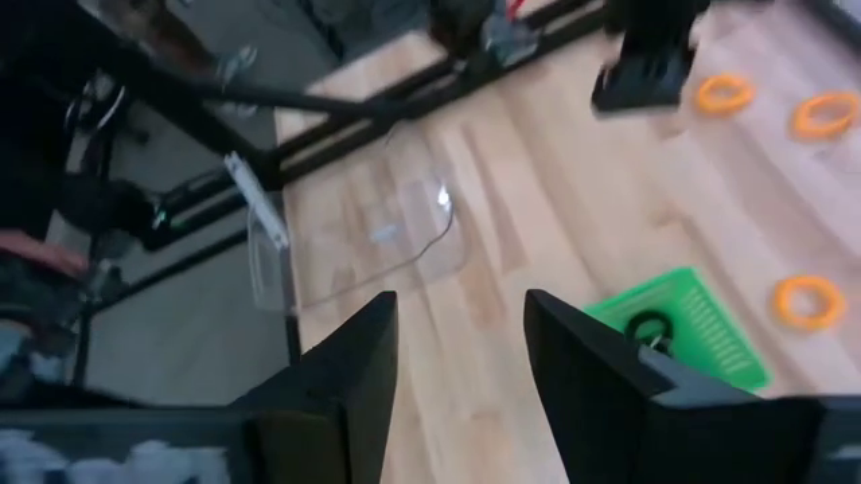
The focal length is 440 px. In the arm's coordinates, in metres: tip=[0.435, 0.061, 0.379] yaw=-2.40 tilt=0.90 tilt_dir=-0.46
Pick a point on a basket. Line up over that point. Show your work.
Basket: at (709, 347)
Spot straight below the gripper: (603, 416)
Error right in the picture ≈ 0.102 m
Error up in the picture ≈ 0.053 m
Picture right, in the arm's axes = (cos(yaw), sin(yaw)) = (cos(-2.40), sin(-2.40)) = (-0.737, -0.675)
Picture up, in the arm's axes = (-sin(yaw), cos(yaw)) = (0.675, -0.737)
Move = error right × picture right + error up × picture up = 0.102 × (-0.737, -0.675) + 0.053 × (0.675, -0.737) = (-0.039, -0.108) m
Goal = tip + move = (0.435, 0.061) + (-0.039, -0.108) = (0.396, -0.047) m
Distance to move = √((-0.039)² + (-0.108)²) = 0.115 m
Lined up before the move (within 0.02 m)? 0.115 ≥ 0.02, so no
